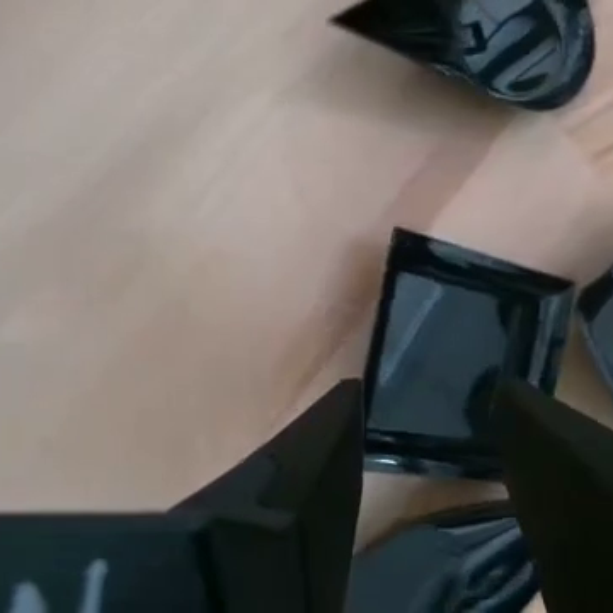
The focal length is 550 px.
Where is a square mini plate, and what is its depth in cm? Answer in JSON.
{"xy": [472, 314], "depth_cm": 15.9}
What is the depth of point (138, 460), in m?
0.133
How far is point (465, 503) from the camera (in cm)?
17.2
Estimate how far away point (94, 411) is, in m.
0.129
